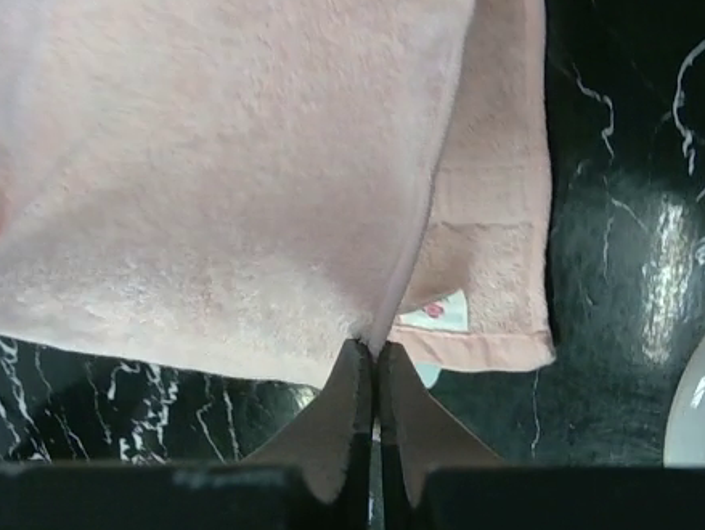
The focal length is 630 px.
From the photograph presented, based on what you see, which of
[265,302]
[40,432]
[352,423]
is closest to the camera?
[352,423]

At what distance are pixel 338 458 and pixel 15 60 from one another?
30.6cm

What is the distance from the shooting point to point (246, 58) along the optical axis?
249 millimetres

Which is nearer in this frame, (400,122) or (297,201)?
(400,122)

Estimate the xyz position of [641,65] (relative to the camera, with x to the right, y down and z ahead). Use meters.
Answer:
(0.089, -0.062, 0.189)

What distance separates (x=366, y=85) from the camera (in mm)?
231

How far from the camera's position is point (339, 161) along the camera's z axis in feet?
0.810

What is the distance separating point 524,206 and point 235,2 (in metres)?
0.134

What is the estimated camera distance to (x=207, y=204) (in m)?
0.279

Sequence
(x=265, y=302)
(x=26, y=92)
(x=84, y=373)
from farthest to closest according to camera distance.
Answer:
(x=84, y=373) > (x=26, y=92) > (x=265, y=302)

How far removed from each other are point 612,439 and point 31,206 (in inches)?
11.52

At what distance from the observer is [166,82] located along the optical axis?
27.1 cm

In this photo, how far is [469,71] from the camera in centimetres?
21.2

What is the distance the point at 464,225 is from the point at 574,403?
0.281 feet

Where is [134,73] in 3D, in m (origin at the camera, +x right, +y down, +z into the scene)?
(-0.094, -0.083, 0.276)

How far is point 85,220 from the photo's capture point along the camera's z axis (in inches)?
12.16

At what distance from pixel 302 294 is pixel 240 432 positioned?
0.131m

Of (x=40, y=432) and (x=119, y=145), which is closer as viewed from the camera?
(x=119, y=145)

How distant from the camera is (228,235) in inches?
11.01

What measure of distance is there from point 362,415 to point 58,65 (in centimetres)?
26.4

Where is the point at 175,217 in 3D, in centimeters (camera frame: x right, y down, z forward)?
(-7.9, -2.1, 28.9)

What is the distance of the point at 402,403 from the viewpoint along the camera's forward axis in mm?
102

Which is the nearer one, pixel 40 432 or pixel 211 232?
pixel 211 232
